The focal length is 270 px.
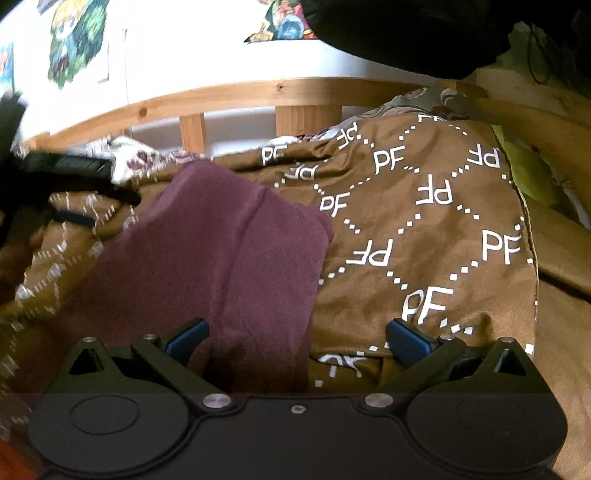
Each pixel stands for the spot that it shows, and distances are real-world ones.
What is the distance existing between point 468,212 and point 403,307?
0.307ft

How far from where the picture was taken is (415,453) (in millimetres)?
37

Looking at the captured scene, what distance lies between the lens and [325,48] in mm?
436

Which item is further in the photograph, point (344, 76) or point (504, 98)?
point (344, 76)

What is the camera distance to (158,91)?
48.2 cm

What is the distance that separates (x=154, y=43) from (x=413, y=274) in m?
0.68

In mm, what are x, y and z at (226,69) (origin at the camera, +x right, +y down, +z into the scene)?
(-151, -378, 464)

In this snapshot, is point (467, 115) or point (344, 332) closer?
point (344, 332)

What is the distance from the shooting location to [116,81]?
0.46 m

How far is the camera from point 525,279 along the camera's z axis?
0.12 meters

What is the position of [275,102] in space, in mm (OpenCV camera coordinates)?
(-44, -268, 442)

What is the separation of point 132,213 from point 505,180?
0.42 m

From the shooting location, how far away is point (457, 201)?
0.19m

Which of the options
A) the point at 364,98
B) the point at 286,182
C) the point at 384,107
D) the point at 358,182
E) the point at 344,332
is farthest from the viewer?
the point at 364,98

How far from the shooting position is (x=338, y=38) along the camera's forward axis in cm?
22.8

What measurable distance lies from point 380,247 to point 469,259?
0.237ft

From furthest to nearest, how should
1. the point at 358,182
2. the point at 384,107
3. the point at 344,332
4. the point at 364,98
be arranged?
the point at 364,98 → the point at 384,107 → the point at 358,182 → the point at 344,332

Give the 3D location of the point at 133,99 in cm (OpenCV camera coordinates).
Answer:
(-39.4, -36.0, 48.8)

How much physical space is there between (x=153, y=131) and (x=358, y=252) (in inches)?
20.36

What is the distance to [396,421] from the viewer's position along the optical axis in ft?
0.16

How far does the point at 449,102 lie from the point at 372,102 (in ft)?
0.56

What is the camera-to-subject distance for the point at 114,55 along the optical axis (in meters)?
0.42
